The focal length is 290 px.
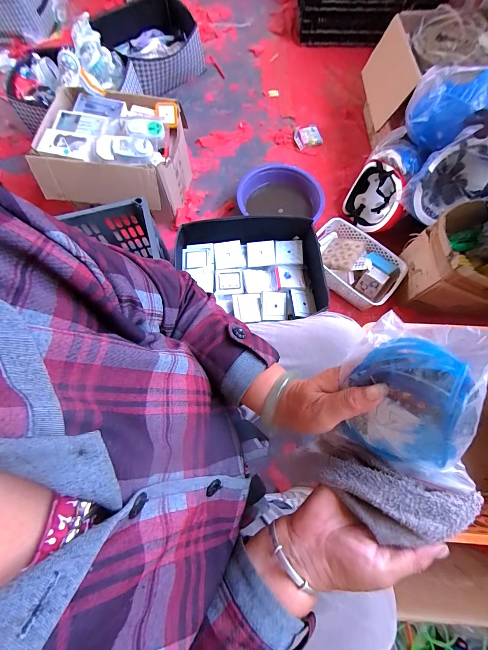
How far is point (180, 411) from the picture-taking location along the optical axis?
0.864 feet

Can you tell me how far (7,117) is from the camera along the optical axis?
50.05 inches

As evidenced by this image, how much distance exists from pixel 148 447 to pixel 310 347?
0.274 metres

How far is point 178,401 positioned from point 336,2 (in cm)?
183.1

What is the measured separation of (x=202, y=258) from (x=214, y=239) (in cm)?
7.8

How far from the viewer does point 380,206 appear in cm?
102.6

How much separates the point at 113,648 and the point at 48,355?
0.190 m

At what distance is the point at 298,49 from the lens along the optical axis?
1385 millimetres

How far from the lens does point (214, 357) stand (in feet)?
1.041

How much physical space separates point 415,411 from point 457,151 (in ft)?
2.817

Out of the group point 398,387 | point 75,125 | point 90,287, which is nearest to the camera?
point 90,287

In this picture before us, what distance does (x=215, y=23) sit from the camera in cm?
147.2

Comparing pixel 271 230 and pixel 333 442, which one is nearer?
pixel 333 442

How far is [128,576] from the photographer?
0.180 metres

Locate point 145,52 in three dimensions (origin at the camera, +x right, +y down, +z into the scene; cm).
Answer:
(-47.3, -131.1, 137.1)

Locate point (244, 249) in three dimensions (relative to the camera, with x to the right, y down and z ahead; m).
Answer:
(0.001, -0.249, 0.935)

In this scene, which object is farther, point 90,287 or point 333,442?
point 333,442

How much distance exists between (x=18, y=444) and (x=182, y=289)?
9.29 inches

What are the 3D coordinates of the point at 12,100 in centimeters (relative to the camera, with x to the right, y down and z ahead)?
(-89.7, -87.3, 110.7)

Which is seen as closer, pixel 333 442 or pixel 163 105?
pixel 333 442

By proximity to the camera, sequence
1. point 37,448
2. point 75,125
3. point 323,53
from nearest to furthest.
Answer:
point 37,448
point 75,125
point 323,53

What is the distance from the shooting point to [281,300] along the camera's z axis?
32.99 inches

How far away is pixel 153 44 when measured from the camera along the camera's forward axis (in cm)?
134.5
